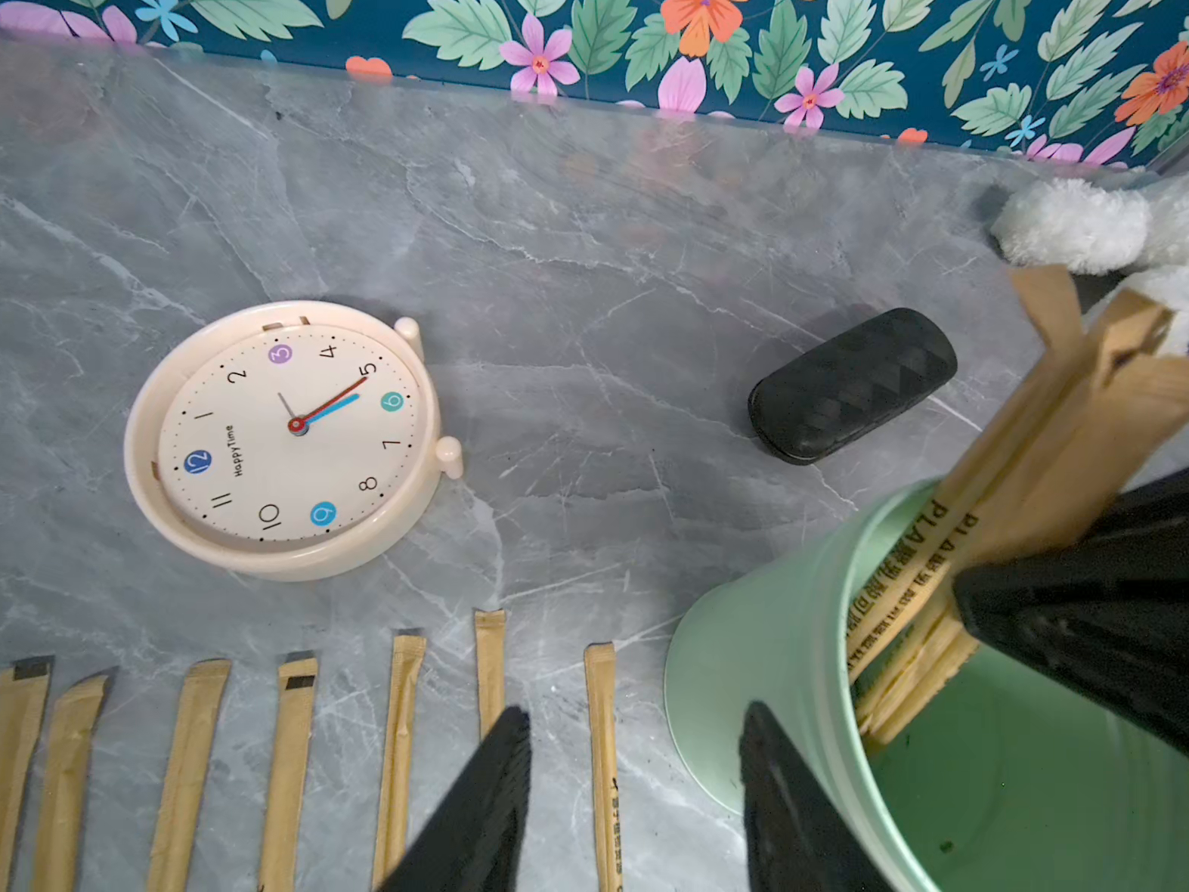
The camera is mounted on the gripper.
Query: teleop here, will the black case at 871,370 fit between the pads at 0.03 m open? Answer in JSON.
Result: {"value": false}
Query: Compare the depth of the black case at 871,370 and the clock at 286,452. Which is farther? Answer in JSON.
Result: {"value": "black case"}
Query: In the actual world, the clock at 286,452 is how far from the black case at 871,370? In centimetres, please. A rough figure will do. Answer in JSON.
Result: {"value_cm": 32}
